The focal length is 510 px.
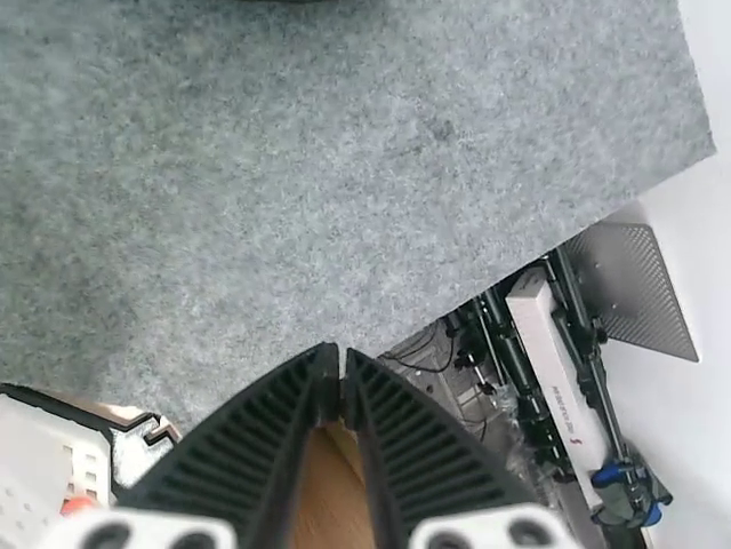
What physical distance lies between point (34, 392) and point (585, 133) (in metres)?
0.345

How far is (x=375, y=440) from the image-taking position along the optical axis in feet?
0.322

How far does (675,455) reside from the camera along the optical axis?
1142 mm

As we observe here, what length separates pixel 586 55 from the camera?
0.325 meters

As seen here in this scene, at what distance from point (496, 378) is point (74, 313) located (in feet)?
3.592

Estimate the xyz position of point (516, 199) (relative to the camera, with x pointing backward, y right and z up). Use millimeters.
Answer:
(-326, 88, 48)

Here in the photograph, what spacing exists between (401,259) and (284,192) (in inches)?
3.09

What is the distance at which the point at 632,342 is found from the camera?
1054 mm

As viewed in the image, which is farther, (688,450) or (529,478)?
(529,478)

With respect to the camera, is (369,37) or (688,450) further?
(688,450)

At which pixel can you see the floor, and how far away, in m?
[470, 396], 1.276 m

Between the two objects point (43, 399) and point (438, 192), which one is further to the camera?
point (438, 192)

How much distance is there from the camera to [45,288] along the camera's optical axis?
0.239 meters

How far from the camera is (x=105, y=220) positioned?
243 millimetres

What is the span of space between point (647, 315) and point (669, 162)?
70.4 cm

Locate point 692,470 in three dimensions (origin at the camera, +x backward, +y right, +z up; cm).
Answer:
(-112.0, 68.6, -42.5)

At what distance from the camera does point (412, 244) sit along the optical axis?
0.305m

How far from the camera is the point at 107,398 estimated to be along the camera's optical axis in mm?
256
